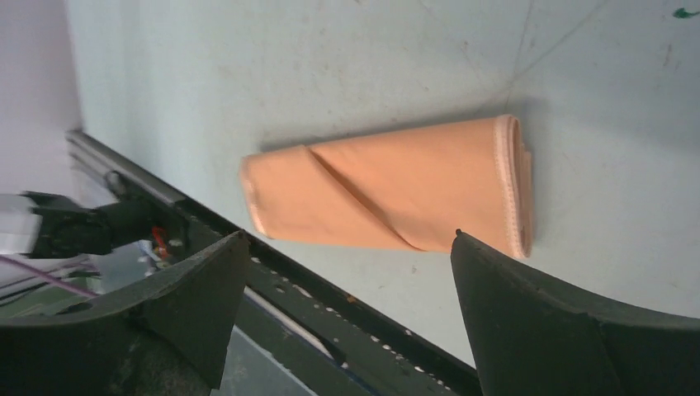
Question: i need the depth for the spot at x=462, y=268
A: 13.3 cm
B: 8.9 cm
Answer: A

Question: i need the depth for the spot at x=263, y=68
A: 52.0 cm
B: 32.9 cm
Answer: B

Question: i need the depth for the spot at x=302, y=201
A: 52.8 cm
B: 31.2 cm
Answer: B

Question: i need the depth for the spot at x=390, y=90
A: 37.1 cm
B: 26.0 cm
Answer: B

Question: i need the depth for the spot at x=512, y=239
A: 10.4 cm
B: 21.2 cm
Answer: B

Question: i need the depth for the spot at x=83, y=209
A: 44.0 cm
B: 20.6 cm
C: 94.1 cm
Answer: A

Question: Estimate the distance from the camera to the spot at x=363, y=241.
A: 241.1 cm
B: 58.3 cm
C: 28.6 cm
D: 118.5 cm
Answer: C

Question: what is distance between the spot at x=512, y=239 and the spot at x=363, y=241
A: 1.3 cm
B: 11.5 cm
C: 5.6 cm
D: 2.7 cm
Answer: B

